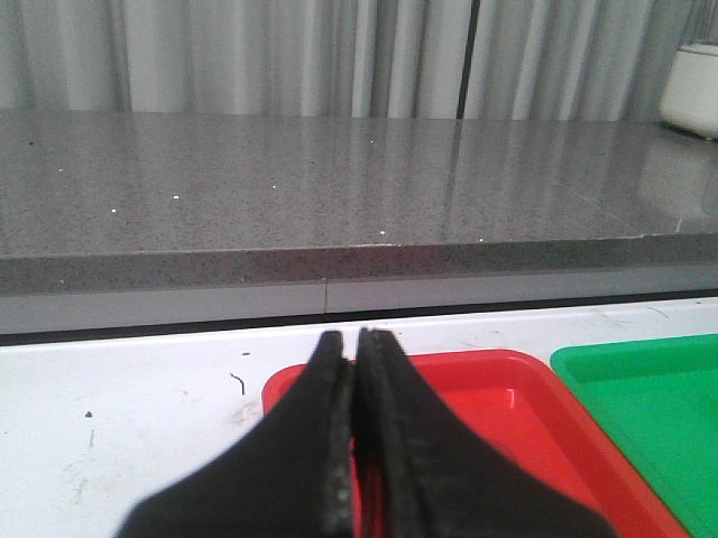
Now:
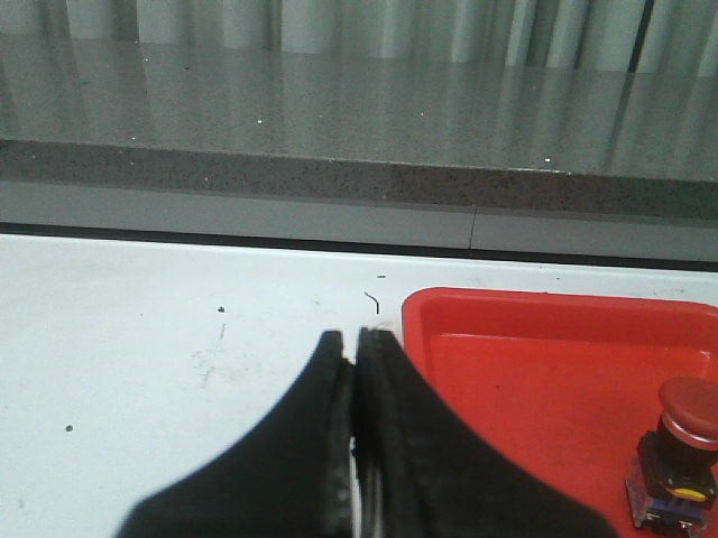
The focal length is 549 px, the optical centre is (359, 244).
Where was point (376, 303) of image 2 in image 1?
[241, 383]
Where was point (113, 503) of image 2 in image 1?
out of view
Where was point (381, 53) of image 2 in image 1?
[235, 105]
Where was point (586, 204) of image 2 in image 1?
[416, 268]
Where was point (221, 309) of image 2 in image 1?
[88, 414]
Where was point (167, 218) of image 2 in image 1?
[23, 321]
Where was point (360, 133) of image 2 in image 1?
[216, 216]
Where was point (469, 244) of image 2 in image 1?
[325, 309]
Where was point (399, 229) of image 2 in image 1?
[260, 304]
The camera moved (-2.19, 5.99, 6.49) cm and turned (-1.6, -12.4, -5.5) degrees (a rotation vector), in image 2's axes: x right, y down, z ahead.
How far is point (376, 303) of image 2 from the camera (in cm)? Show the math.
In image 1: (241, 383)
Lens distortion: small
Without the rotation = (241, 383) rotated by (1.6, 12.4, 5.5) degrees = (350, 358)
Parallax in y = 358 − 303 = 55 px
Pixels from centre = 358 − 244 = 114 px
Depth = (focal length × move down − pixels from centre × move ahead) / parallax = (549 × 5.99 − 114 × 6.49) / 55 = (3288.51 − 739.86) / 55 = 2548.65 / 55 = 46.3 cm
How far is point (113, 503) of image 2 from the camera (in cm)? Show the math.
In image 1: out of view, so can't triangulate
Depth ≈ 28.9 cm
